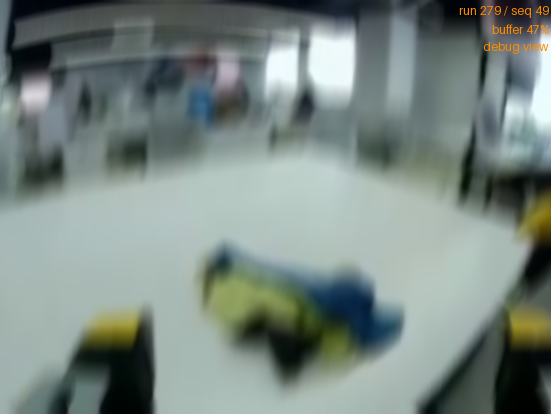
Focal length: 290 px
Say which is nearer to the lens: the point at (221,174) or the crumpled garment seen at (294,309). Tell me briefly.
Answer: The crumpled garment seen at (294,309), I think.
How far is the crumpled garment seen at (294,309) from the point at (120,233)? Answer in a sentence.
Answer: I get 51.8 cm.
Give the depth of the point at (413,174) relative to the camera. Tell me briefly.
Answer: 353.8 cm from the camera.
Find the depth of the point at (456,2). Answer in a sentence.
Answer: That's 305.4 cm.
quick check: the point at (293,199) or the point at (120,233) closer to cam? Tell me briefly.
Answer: the point at (120,233)
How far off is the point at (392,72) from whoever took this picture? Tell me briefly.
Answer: Close to 395.4 cm.
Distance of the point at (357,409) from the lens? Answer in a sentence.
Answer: I'd estimate 26.6 cm.
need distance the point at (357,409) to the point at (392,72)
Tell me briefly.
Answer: Best guess: 470.7 cm.
